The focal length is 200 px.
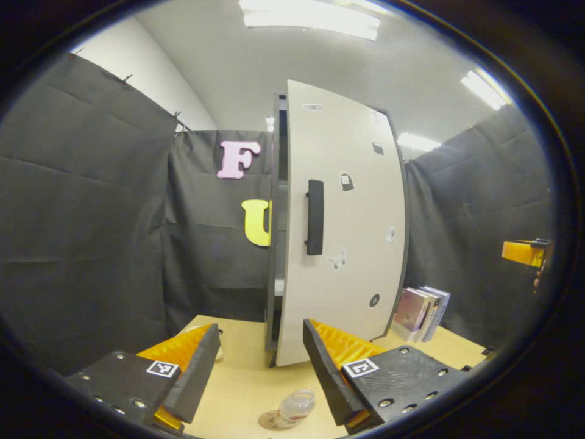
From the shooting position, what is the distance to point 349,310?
39.6cm

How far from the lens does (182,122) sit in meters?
1.435

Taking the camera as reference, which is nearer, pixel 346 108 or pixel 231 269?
pixel 346 108

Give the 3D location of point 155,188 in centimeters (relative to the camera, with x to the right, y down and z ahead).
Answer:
(-90.0, -24.9, 105.1)

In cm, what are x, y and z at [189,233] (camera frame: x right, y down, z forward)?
(-63.9, 9.8, 109.4)

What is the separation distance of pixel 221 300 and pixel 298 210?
1.002 m

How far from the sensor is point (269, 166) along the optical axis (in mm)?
1466

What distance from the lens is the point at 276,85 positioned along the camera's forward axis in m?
2.375

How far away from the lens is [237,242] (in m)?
1.168

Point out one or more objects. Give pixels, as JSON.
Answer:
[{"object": "light wooden table", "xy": [245, 390]}, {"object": "round coaster", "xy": [271, 420]}]

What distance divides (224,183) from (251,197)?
23.7cm

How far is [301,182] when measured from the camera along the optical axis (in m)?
0.359

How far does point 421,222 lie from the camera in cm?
114.5

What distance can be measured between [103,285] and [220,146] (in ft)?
4.569

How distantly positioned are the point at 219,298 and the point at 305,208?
1.003 meters

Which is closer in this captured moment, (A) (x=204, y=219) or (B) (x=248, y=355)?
(B) (x=248, y=355)

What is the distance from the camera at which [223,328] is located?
2.436 ft

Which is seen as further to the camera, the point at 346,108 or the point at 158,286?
the point at 158,286
